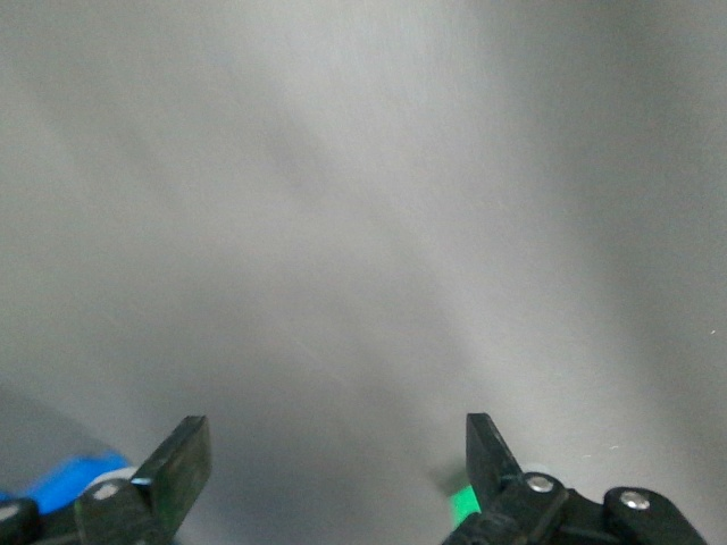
[request] From this vantage point, how far off is point <3, 183>, in metres?
[reply] 0.328
[request] how far away is point <657, 367> from the camera in this shot
Answer in metres.
[reply] 0.328
[request] depth from camera for point <323, 287>
Answer in metres.
[reply] 0.331
[request] Estimate the depth separation of point <77, 401> relative to point <366, 115>. Answer in metres.
[reply] 0.067
[request] Give the 3D distance separating point <323, 287> and point <366, 115>. Answer in metres.
[reply] 0.127
[request] Depth to point <63, 253>, please. Answer in metres.
[reply] 0.338
[request] Distance of point <444, 233> from the lens, in metres?
[reply] 0.315
[request] How much distance lies between point <63, 253> and point <3, 183>, point to point, in metres?
[reply] 0.065
